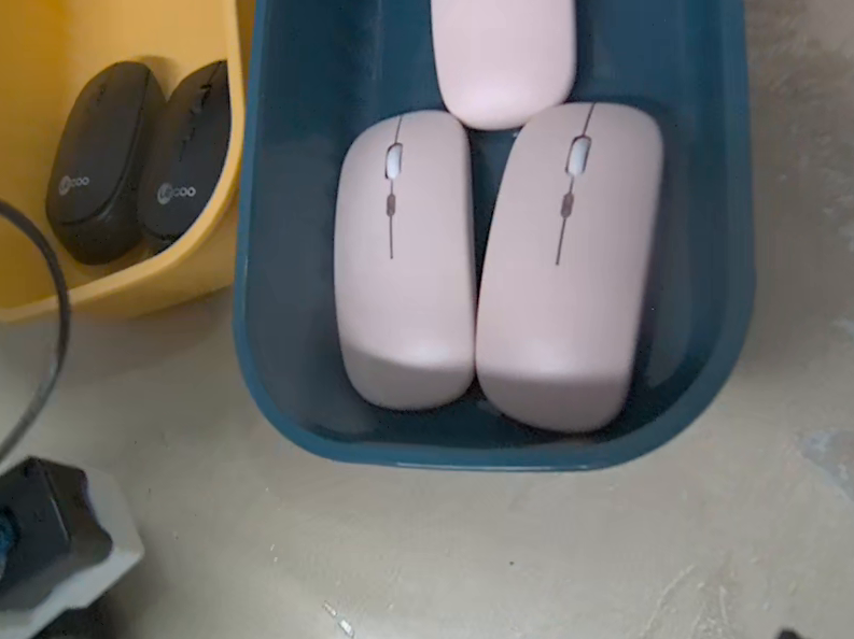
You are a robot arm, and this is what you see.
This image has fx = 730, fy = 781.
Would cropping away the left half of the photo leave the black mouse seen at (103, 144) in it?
no
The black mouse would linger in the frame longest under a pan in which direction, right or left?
left
